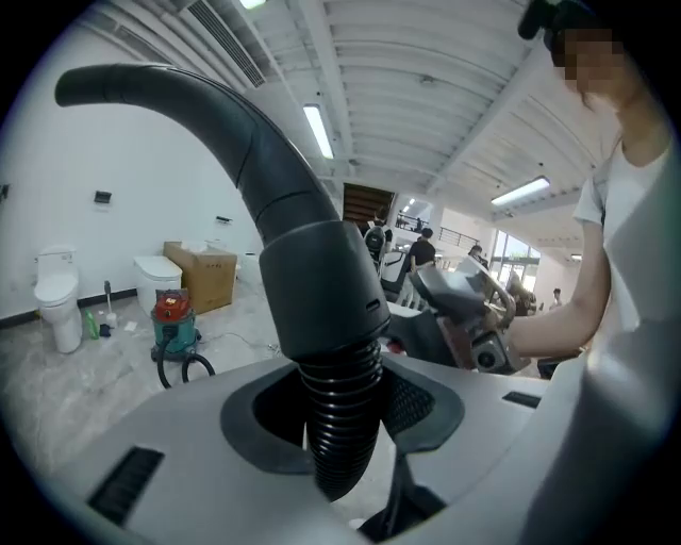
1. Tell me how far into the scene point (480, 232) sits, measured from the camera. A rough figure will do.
311 cm
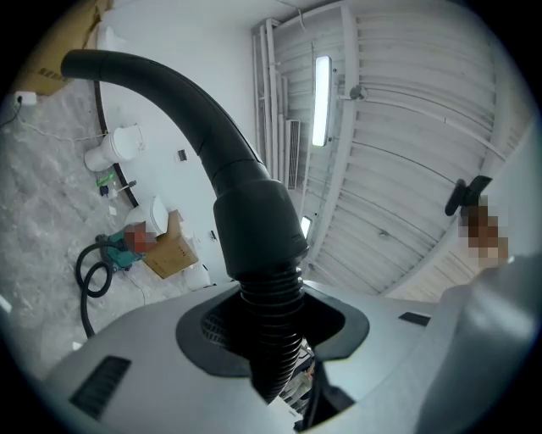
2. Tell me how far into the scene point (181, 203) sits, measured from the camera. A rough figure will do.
199 cm
